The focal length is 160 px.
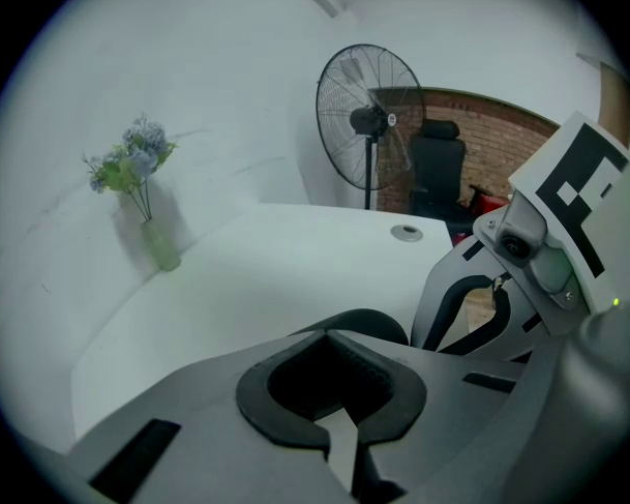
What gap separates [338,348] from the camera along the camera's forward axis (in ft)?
0.295

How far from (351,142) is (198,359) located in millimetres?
1055

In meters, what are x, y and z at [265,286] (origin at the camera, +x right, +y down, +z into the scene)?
(-0.077, 0.053, 0.235)

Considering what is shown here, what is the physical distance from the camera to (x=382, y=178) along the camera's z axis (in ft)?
3.184

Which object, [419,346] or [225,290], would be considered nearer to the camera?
[419,346]

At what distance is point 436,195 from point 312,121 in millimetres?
1104

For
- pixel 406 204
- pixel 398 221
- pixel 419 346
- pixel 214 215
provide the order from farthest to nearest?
1. pixel 406 204
2. pixel 214 215
3. pixel 398 221
4. pixel 419 346

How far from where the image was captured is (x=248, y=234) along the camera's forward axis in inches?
14.96

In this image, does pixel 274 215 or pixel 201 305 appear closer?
pixel 201 305

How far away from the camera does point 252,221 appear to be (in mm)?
439

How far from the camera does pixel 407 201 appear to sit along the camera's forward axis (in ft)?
4.572

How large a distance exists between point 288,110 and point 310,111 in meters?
0.203

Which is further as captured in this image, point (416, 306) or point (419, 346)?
point (416, 306)

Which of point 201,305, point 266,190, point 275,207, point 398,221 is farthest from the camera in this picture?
point 266,190

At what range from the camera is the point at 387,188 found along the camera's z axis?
1412 millimetres

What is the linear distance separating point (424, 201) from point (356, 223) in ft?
3.853

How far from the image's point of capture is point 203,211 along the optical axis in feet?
1.302

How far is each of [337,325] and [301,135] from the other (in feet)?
2.811

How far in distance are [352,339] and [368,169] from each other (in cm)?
100.8

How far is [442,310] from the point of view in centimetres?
9.1

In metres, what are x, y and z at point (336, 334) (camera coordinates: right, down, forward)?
(0.015, 0.057, 0.100)

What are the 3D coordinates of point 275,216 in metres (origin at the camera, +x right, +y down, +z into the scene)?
(-0.114, -0.102, 0.442)

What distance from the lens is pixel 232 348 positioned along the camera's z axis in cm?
15.9
